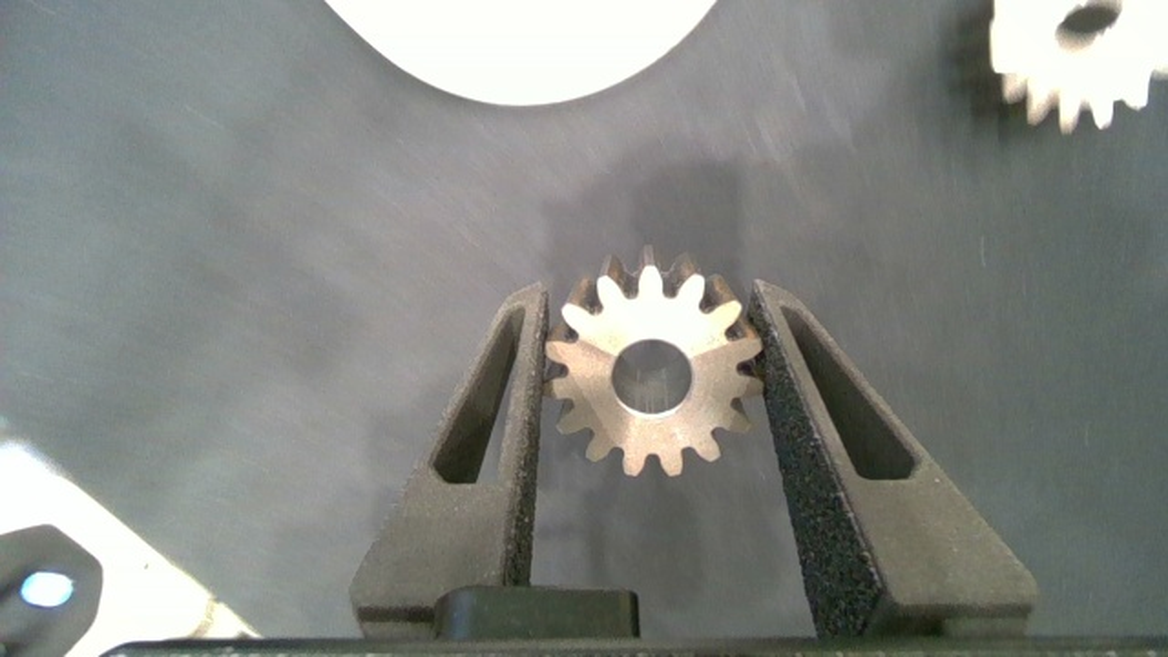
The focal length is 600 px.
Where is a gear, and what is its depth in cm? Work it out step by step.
Position in the image: (626, 402)
Endpoints: (653, 261), (653, 453)
Apparent size = 453 − 261 = 192 px
Physical size ≈ 3.6 cm
Distance = focal length × physical size ÷ apparent size = 600 × 3.6 ÷ 192 = 11.2 cm
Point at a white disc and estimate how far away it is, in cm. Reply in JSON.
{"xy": [504, 52], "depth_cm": 16.6}
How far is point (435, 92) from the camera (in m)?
0.178
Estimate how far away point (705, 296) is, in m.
0.109
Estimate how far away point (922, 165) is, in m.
0.166
